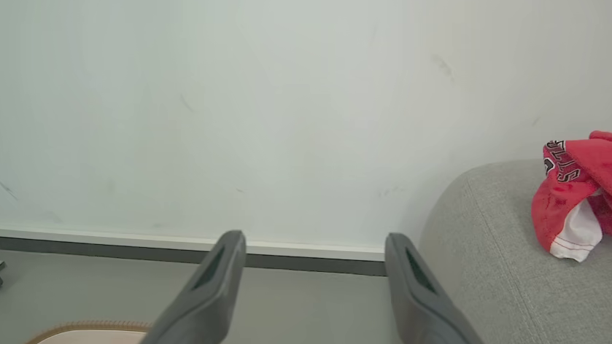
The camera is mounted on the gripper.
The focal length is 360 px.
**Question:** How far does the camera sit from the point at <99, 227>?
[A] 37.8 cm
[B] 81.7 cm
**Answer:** [B] 81.7 cm

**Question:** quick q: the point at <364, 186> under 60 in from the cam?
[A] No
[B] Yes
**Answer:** [B] Yes

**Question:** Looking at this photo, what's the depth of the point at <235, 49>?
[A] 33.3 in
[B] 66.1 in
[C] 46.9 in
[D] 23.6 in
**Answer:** [D] 23.6 in

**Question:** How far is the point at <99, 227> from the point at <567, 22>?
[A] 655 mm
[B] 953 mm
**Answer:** [B] 953 mm

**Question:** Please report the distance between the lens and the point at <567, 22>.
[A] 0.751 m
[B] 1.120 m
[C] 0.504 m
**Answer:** [C] 0.504 m

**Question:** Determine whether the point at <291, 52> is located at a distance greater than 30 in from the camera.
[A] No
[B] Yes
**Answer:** [A] No

